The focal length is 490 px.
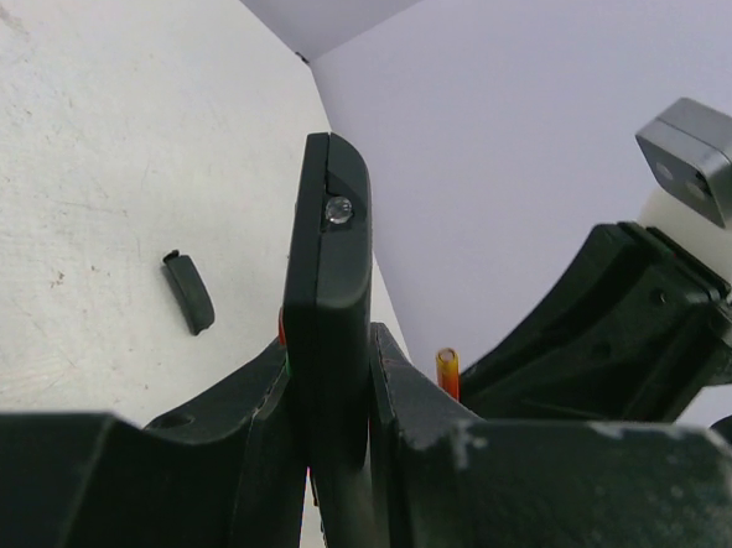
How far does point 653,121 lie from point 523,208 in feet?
2.078

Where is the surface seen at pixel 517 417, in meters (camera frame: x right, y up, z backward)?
(0.072, -0.069, -0.233)

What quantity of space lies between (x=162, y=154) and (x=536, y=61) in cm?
66.7

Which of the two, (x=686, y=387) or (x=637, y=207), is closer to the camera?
(x=686, y=387)

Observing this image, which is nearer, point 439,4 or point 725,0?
point 725,0

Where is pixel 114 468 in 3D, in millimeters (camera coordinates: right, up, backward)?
(-17, -13, -32)

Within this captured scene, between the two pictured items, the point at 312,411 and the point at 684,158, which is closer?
the point at 312,411

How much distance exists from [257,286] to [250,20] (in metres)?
0.457

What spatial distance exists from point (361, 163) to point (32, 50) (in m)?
0.325

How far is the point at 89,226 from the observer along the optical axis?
300 mm

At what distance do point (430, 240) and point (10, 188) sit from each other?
679 mm

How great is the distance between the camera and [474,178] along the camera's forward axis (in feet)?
2.761

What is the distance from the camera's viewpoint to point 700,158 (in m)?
0.178

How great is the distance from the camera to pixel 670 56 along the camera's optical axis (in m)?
0.748

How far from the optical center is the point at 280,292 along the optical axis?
499 mm

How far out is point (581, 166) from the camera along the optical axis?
785 mm

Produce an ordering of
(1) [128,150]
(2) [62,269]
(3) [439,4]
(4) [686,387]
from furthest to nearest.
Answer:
(3) [439,4], (1) [128,150], (2) [62,269], (4) [686,387]

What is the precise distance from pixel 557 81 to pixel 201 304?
2.334 ft

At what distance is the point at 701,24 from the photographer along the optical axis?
73.5 centimetres

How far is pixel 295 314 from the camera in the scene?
74mm

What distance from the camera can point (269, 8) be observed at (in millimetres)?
776

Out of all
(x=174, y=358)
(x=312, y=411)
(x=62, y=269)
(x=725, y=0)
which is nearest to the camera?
(x=312, y=411)

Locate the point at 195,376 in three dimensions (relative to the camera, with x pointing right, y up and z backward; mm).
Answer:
(-120, -72, -340)
